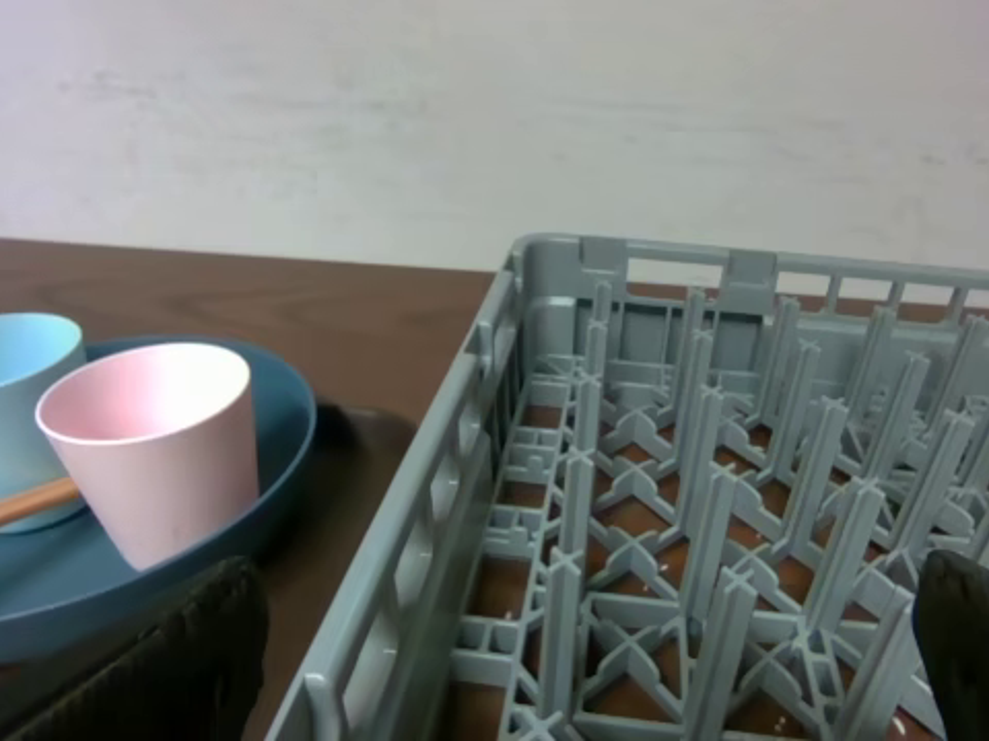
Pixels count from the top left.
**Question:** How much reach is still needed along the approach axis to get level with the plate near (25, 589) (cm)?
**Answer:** The plate near (25, 589) is 14.3cm ahead.

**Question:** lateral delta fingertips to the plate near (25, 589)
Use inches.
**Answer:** 9.2in left.

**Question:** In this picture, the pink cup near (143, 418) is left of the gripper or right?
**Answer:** The pink cup near (143, 418)? left.

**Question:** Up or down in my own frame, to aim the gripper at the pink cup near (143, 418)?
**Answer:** Move the gripper down.

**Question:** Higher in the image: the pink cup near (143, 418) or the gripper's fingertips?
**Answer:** The pink cup near (143, 418) is higher in the image.

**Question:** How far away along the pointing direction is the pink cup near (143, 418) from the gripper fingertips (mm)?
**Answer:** About 185mm.

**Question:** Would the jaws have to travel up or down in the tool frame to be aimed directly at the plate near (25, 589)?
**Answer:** The gripper should go down.

